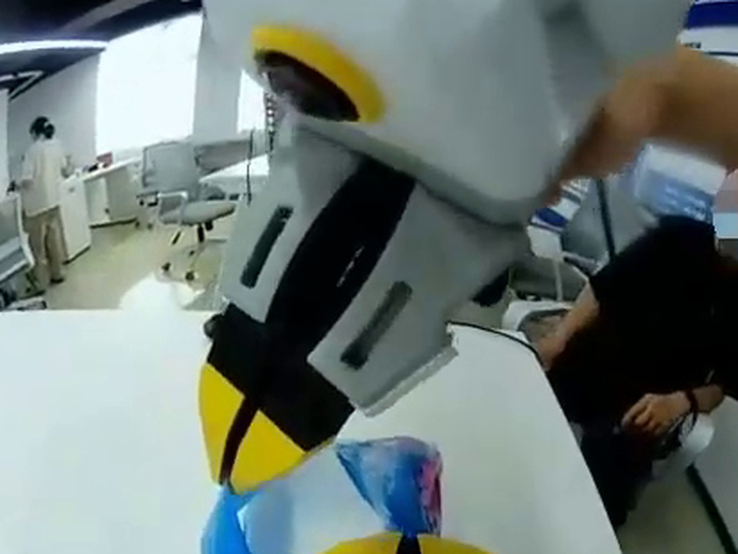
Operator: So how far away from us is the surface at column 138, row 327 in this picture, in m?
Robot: 0.513 m
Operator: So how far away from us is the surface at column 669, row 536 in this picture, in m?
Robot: 0.785 m
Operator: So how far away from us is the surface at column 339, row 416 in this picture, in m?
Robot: 0.102 m
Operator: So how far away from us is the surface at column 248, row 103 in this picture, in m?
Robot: 3.597 m
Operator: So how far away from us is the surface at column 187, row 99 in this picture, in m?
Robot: 3.499 m
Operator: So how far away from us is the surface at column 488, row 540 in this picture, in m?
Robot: 0.239 m
